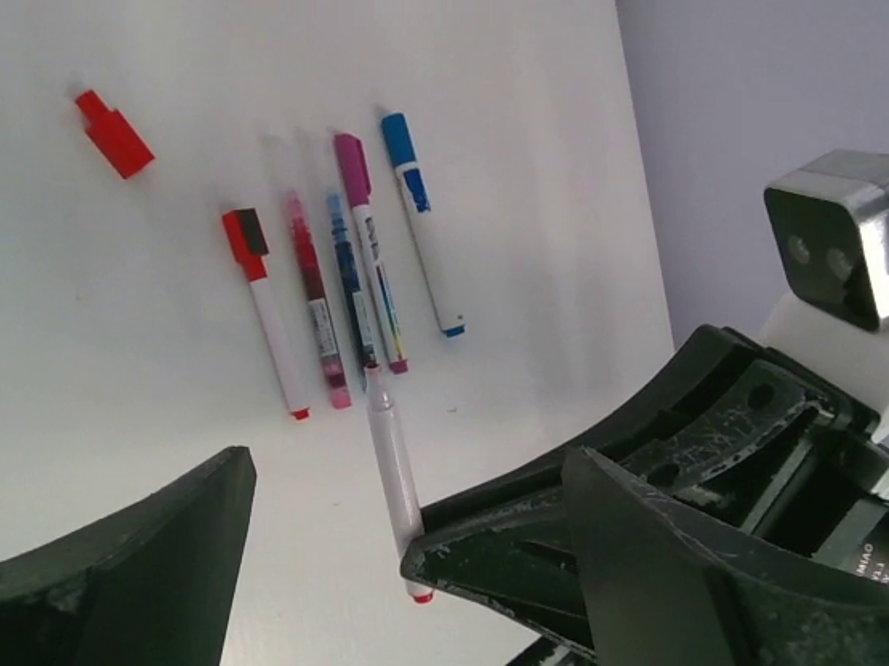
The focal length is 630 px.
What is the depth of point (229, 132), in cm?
30.3
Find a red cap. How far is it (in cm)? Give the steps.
Location: (112, 132)
Edges: (95, 143), (126, 119)
Apparent span = √((126 − 95)² + (143 − 119)²) = 39 px
Real span ≈ 1.6 cm
Depth = focal length × real span ÷ apparent span = 630 × 1.6 ÷ 39 = 25.8 cm
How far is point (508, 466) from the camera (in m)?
0.45
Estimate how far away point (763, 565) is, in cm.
7.8
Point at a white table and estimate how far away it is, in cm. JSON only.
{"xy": [58, 354], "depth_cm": 23.3}
